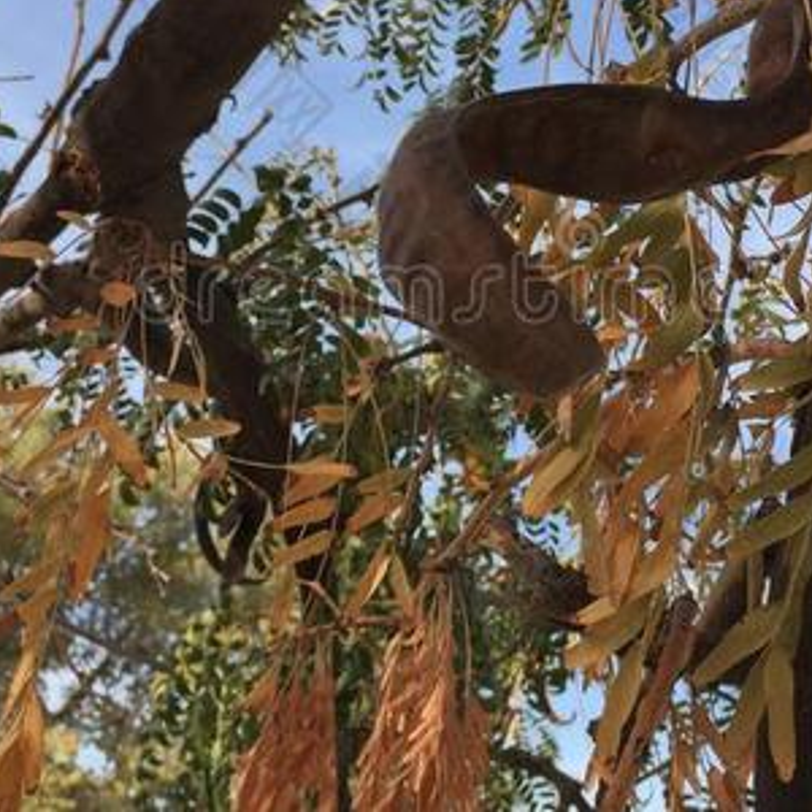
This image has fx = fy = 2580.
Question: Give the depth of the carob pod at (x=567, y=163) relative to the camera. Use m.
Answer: 0.61 m.

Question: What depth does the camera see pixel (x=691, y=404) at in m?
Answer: 0.65 m.

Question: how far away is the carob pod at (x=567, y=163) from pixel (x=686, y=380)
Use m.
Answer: 0.08 m.

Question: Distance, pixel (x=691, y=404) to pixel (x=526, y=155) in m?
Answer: 0.09 m.

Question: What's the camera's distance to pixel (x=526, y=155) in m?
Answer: 0.60 m.

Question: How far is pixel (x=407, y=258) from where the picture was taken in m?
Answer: 0.56 m.

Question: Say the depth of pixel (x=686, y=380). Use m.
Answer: 0.66 m.

